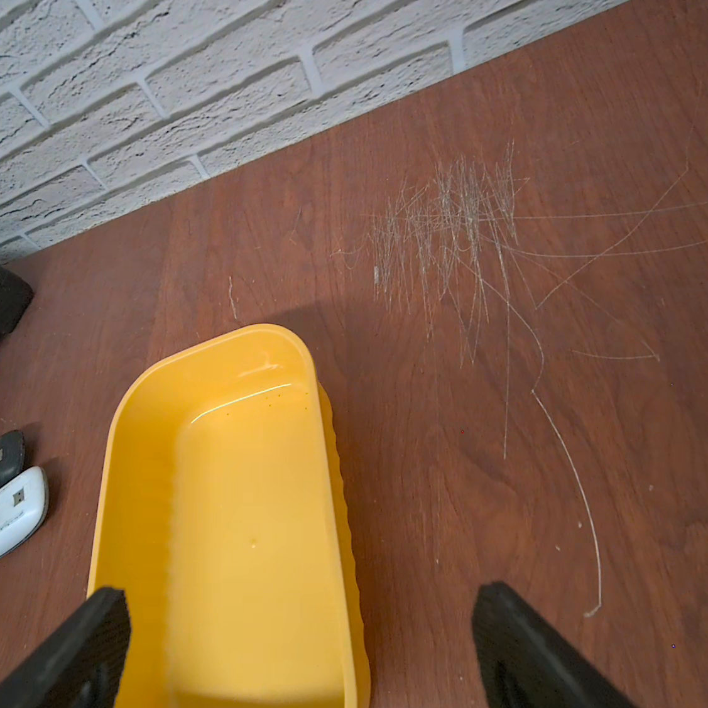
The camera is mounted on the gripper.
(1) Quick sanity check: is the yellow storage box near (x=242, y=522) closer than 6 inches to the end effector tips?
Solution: No
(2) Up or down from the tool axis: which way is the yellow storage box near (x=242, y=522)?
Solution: Down
